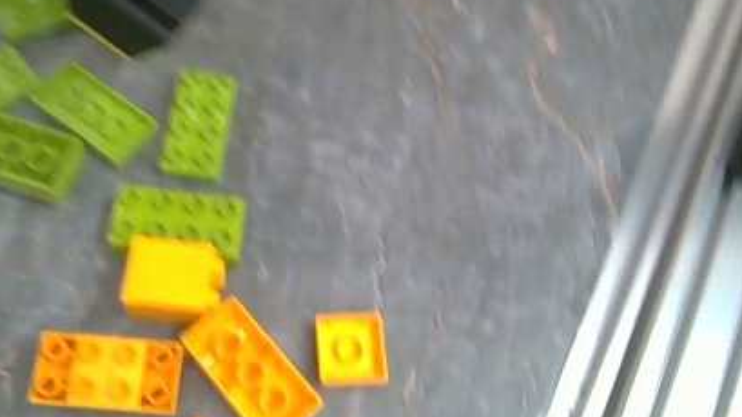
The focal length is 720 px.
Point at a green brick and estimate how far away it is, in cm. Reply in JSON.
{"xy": [75, 98], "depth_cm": 38.9}
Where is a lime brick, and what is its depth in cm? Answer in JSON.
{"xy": [31, 158], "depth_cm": 36.1}
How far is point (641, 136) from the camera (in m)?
0.421
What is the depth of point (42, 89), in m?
0.386
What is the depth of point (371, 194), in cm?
38.9
